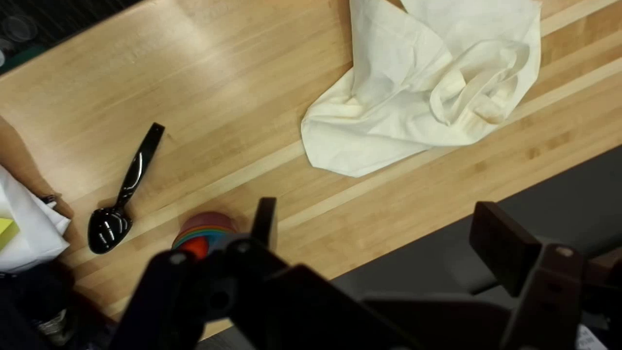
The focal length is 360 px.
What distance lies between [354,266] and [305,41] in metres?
0.459

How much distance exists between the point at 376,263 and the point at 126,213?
54.7cm

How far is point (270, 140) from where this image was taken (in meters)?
0.547

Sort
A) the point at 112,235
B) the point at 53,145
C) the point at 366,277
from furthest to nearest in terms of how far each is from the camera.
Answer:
the point at 366,277
the point at 112,235
the point at 53,145

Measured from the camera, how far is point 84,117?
0.471 meters

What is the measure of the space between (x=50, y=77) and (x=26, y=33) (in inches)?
36.22

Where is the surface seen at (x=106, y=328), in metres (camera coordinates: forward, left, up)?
(0.636, 0.365, -0.273)

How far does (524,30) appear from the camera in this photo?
0.512 metres

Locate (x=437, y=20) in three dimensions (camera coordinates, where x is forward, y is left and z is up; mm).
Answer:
(471, -166, 205)

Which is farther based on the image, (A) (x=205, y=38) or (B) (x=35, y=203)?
(B) (x=35, y=203)

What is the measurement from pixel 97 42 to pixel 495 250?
47.8 centimetres

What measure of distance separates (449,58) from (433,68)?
0.025m

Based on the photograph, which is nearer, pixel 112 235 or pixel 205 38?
pixel 205 38

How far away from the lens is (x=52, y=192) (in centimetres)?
51.1

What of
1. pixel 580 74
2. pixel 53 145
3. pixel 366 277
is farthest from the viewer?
pixel 366 277

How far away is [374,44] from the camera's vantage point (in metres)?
0.440

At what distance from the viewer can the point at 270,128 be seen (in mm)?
536

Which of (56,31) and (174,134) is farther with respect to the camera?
(56,31)

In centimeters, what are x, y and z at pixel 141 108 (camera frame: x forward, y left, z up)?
(48.1, 23.0, 9.0)

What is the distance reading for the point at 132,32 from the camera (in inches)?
17.02

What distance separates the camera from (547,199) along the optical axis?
874 mm

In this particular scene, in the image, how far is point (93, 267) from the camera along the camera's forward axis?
1.936 feet

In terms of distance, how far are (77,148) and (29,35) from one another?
91.7 cm
